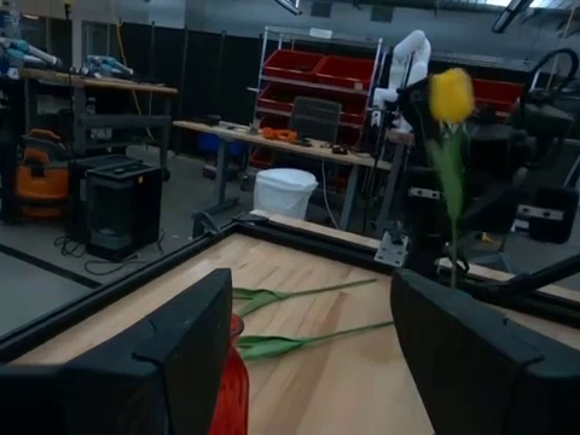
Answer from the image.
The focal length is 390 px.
Quick check: fingertips to the red vase, along the approach axis, how far? ~0.150 metres
Operator question: is the red vase to the gripper's left in this view? Write 1 for yes and 0 for no. 1
Seen from my wrist camera, is the red vase above or below my line, and how far? down: 0.201 metres
